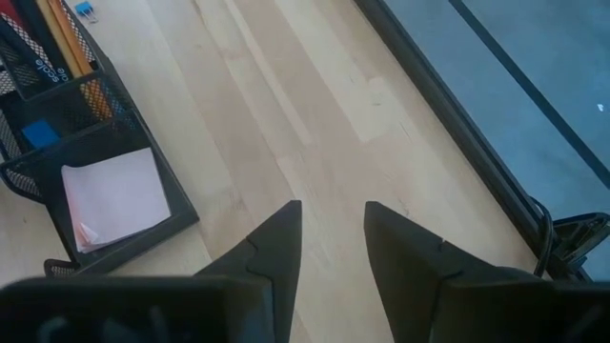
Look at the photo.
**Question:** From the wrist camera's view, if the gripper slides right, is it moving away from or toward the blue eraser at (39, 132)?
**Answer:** away from

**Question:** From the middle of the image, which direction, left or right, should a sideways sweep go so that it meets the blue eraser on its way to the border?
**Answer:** left

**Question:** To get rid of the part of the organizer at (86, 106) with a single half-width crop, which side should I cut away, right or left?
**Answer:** left

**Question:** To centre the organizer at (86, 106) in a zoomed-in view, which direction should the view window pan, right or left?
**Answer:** left

